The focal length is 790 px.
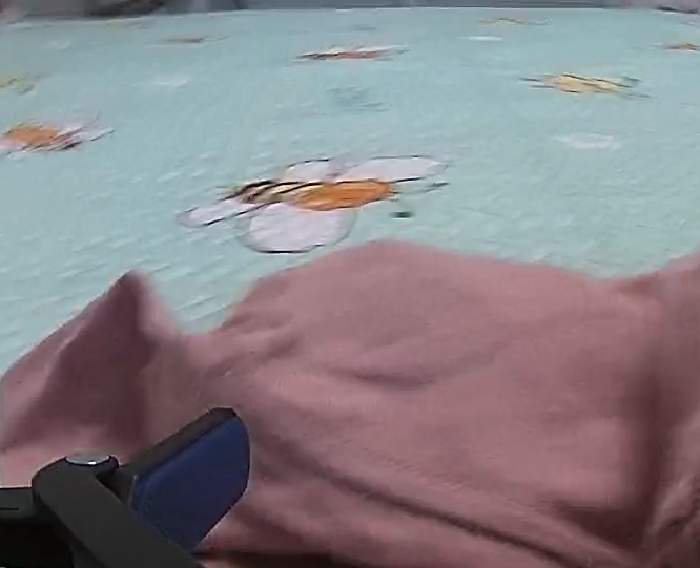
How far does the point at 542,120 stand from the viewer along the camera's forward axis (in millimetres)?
675

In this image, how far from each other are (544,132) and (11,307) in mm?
449

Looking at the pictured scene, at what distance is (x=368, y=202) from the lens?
48.4 cm

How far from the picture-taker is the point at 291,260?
40.7 centimetres

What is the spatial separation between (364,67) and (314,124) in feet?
0.877

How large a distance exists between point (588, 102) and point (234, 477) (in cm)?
68.9

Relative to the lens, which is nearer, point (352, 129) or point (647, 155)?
point (647, 155)

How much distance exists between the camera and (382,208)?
1.550 feet

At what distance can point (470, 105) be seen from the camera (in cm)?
72.3

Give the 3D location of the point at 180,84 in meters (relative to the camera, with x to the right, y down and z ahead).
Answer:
(-0.197, -0.221, 0.854)

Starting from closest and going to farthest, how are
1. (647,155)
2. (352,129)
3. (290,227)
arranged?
1. (290,227)
2. (647,155)
3. (352,129)

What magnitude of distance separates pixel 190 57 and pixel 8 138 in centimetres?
40.6

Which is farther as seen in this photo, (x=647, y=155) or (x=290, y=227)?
(x=647, y=155)

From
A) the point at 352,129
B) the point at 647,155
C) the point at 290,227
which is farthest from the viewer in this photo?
the point at 352,129

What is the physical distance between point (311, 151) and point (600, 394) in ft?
1.520

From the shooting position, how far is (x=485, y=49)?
1009 mm

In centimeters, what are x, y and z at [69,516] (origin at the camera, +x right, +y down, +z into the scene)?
(-3.4, 2.8, 8.6)

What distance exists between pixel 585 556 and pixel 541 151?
482 millimetres

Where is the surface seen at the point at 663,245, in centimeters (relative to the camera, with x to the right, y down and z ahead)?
(17.0, -2.0, 40.3)

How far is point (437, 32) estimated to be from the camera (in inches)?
46.69

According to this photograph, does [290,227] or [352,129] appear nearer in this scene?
[290,227]

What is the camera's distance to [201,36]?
1221 millimetres

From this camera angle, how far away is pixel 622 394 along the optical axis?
14.9cm
